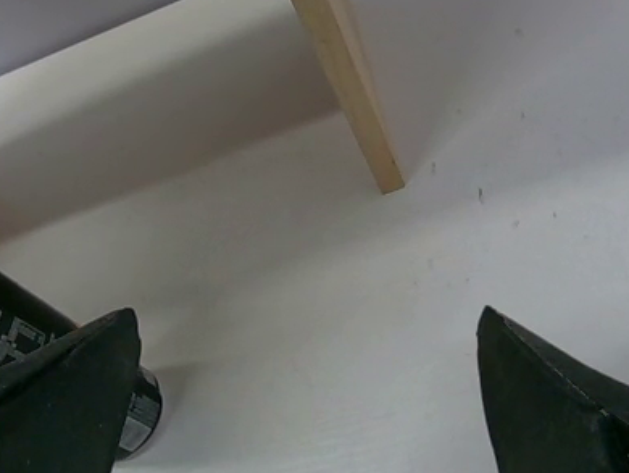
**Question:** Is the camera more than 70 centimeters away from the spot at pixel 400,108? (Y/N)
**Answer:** N

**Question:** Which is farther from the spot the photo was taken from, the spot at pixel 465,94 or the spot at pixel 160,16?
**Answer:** the spot at pixel 160,16

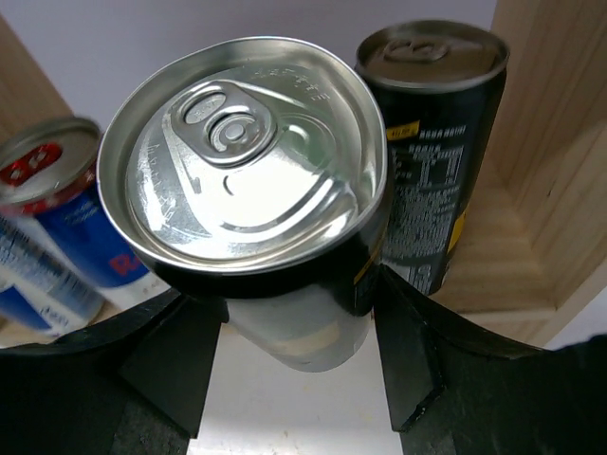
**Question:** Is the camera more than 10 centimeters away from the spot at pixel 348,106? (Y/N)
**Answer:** N

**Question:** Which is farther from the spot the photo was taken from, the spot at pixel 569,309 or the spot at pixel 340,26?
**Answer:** the spot at pixel 340,26

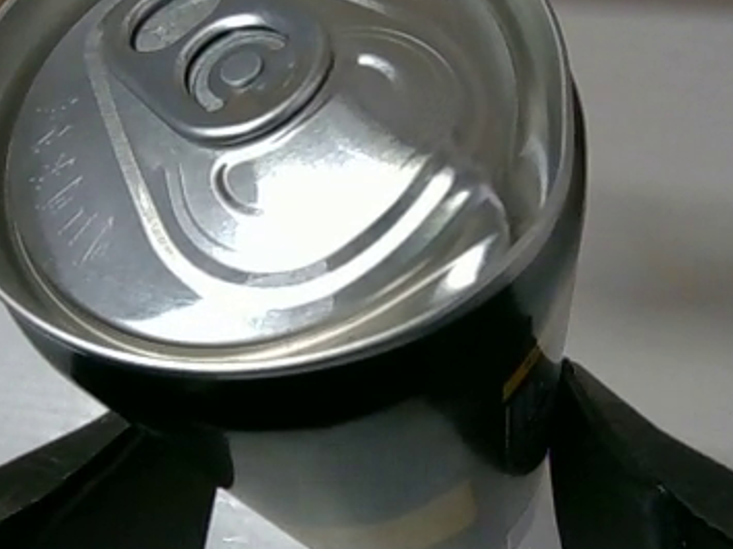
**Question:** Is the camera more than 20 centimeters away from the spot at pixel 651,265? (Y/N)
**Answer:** Y

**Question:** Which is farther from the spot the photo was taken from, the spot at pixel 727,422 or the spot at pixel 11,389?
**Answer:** the spot at pixel 11,389

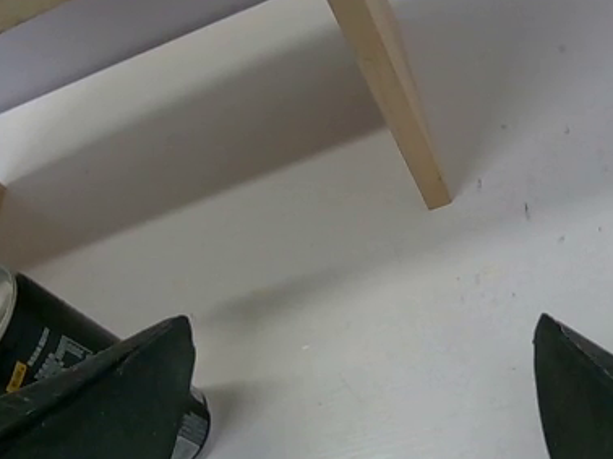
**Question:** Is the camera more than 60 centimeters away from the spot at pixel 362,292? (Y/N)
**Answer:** N

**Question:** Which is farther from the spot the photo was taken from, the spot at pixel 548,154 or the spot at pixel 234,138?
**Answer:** the spot at pixel 234,138

